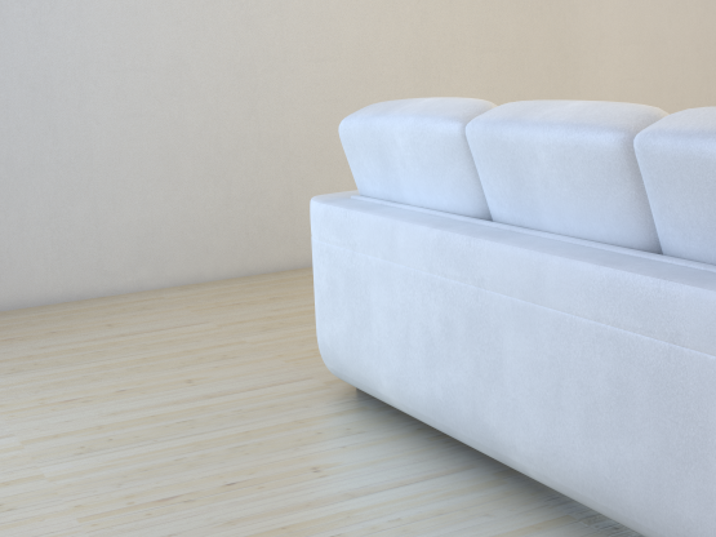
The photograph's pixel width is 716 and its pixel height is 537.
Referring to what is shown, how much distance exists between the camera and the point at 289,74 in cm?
510

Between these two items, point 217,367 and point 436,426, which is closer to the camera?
point 436,426

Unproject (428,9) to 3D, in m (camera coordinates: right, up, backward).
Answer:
(0.34, 1.23, -5.39)

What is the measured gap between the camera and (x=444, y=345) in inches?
106

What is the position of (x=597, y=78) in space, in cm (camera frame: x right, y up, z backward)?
(125, 99, -591)

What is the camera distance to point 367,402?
327 centimetres

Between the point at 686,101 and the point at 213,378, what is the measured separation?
3.69m

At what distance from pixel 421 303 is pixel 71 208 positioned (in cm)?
240

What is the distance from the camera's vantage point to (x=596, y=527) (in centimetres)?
238

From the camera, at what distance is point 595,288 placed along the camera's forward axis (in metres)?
2.17

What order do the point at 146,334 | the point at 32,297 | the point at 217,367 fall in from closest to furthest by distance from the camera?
the point at 217,367
the point at 146,334
the point at 32,297

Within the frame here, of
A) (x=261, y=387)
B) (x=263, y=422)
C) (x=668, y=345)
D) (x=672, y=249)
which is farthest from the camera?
(x=261, y=387)

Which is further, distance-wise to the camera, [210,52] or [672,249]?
[210,52]

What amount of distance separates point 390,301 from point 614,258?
832 millimetres

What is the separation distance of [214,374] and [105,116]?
63.3 inches

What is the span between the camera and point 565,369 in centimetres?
229

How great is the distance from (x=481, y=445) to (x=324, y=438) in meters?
0.50

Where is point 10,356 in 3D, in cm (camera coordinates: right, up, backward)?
(-119, -30, -395)

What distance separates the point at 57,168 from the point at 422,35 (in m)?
1.84

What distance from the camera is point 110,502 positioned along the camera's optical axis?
2.62m

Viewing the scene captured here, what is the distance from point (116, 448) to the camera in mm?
2980

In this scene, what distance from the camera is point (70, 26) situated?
4618mm

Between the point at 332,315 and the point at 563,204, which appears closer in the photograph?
the point at 563,204
